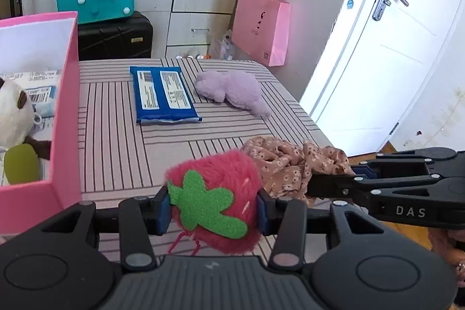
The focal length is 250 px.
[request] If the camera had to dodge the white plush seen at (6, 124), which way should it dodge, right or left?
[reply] Right
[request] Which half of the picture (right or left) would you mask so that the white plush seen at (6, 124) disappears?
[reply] Left
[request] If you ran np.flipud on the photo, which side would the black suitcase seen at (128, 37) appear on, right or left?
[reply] Left
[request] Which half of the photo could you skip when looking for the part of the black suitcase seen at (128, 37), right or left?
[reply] Right
